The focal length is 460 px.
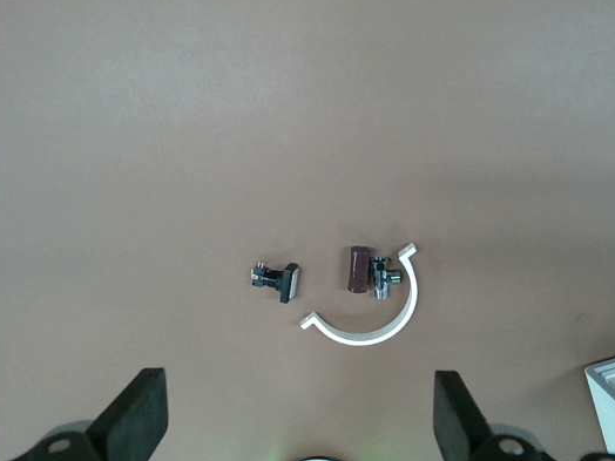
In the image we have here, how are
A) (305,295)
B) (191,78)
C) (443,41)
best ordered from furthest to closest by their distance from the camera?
(305,295) → (191,78) → (443,41)

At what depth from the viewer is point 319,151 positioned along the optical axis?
2.021ft

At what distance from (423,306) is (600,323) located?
261 millimetres

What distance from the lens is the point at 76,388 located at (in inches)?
28.96

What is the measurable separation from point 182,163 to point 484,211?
422 mm

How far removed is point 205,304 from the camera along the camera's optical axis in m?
0.68

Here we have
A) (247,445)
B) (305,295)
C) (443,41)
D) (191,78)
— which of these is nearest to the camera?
(443,41)

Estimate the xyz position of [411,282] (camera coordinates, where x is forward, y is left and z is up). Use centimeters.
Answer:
(62.8, -14.5, -7.2)

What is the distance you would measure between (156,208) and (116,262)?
105 mm

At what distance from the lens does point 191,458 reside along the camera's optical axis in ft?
2.46

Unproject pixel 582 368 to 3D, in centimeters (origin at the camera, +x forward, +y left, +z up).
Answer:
(66.2, -41.3, -20.8)

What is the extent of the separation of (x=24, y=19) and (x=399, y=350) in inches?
27.06

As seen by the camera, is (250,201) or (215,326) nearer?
(250,201)

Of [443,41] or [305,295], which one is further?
[305,295]

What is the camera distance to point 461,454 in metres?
0.12

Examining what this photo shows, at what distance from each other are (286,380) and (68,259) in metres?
0.37

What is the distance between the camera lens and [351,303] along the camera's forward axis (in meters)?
0.67

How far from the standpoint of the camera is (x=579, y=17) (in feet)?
1.80

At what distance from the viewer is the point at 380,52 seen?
0.58 meters

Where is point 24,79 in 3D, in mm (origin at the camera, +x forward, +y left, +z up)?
(624, 382, 204)

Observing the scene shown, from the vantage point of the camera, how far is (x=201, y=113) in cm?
61.6

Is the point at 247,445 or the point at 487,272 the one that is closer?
the point at 487,272

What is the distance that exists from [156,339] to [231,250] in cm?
18.8
